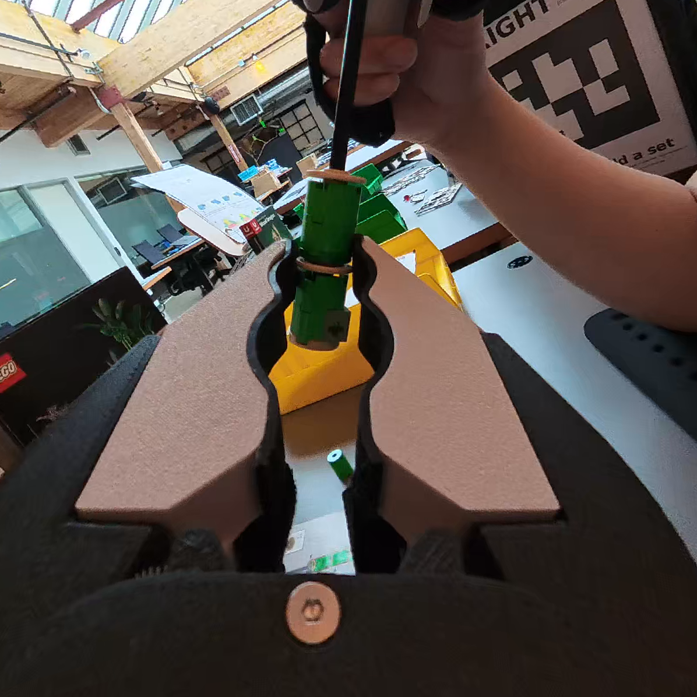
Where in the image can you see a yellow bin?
(331, 362)

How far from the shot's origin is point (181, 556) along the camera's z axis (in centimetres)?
6.2

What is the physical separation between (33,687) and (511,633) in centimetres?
4.7

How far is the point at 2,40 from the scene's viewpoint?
4225 millimetres

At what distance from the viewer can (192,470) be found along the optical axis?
2.80 inches

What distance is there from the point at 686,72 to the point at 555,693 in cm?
64.7

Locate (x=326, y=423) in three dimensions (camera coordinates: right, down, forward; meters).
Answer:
(-0.027, 0.081, 0.554)

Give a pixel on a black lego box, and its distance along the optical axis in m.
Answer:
[41, 368], 0.404 m

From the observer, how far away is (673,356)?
0.356m

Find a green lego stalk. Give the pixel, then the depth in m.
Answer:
(325, 257), 0.128 m

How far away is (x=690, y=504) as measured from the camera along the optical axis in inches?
11.49

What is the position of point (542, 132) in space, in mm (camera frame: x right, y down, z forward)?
(119, -135, 279)

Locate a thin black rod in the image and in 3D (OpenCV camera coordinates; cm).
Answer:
[352,29], at (0.1, -8.5, 11.4)

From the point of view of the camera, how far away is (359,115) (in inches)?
9.17

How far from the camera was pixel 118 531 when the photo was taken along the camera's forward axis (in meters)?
0.064

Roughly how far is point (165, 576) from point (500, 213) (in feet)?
0.998

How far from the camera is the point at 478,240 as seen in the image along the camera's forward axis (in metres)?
0.807
